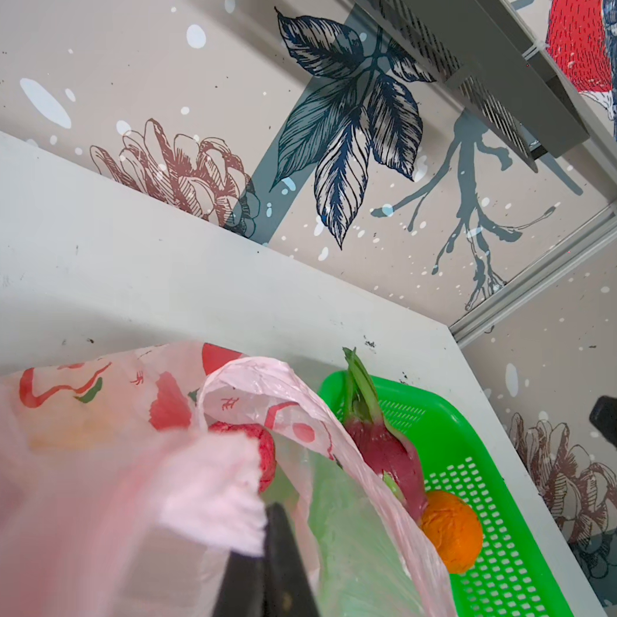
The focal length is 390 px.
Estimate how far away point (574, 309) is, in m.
0.781
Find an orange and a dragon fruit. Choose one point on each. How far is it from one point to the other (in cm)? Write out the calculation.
Orange: at (451, 523), depth ≈ 41.0 cm
Dragon fruit: at (388, 454), depth ≈ 38.0 cm
Offset across the image ≈ 10.9 cm
Depth offset = 41.0 - 38.0 = 3.0 cm
Straight-line distance = √(offset across the image² + depth offset²) = √(10.9² + 3.0²) = 11.3 cm
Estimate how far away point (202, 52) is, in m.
0.479
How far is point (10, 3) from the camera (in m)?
0.415
